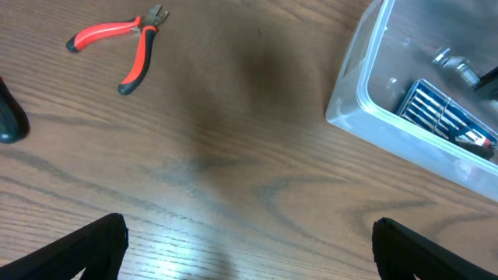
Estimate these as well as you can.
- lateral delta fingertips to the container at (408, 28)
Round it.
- Right by 8 inches
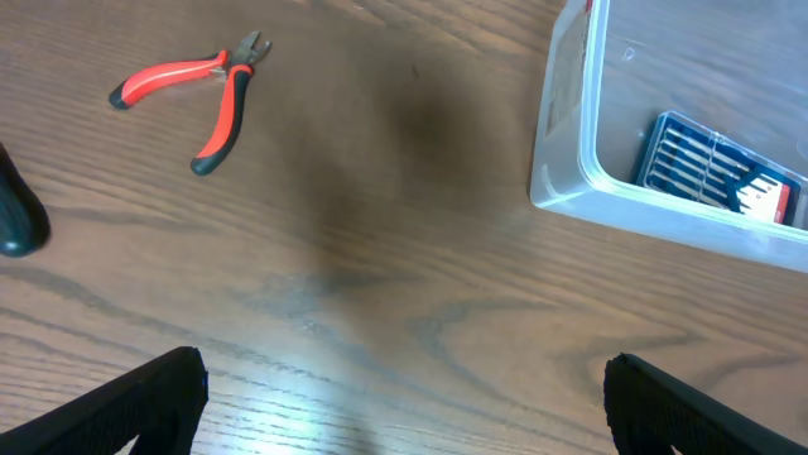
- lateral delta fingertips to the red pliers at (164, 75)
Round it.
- Left by 6 inches
